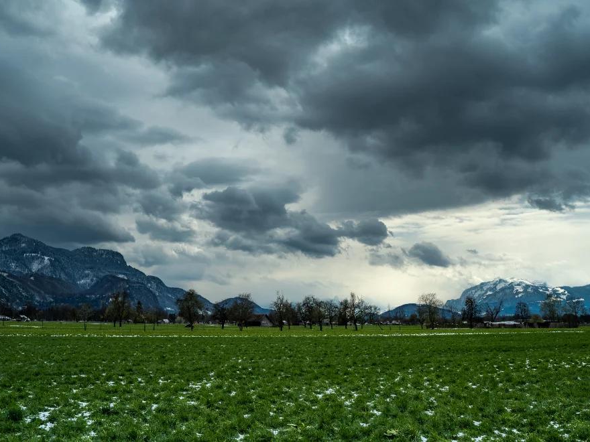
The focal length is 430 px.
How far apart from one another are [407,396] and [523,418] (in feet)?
15.7

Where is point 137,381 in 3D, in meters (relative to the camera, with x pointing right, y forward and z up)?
(-8.18, 22.62, -8.40)

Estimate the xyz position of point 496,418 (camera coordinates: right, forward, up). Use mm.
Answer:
(7158, 15426, -7072)

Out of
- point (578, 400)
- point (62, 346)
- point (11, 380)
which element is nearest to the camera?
point (578, 400)

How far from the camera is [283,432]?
13853mm

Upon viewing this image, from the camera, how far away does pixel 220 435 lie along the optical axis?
13.5 meters

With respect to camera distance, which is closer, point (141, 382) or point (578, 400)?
point (578, 400)

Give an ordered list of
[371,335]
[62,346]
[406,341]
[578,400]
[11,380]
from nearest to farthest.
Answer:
[578,400] → [11,380] → [62,346] → [406,341] → [371,335]

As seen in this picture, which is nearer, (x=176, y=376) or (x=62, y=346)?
(x=176, y=376)

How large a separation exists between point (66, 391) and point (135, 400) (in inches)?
160

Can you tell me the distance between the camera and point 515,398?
1859 cm

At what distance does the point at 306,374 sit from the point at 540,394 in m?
12.0

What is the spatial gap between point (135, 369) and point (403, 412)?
1746 cm

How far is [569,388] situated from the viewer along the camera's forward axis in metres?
20.8

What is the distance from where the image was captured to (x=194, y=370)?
27192mm

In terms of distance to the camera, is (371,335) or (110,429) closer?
(110,429)

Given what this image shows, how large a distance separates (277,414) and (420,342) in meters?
38.0

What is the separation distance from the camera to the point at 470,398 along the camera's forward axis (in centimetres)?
1864

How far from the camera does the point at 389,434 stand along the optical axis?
1354cm

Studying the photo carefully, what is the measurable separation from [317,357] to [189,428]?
21.7 m

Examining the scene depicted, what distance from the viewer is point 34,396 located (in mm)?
18251

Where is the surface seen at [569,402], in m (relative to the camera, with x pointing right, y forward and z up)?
(11.15, 17.64, -7.41)

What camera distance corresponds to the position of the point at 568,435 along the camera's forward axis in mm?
13386
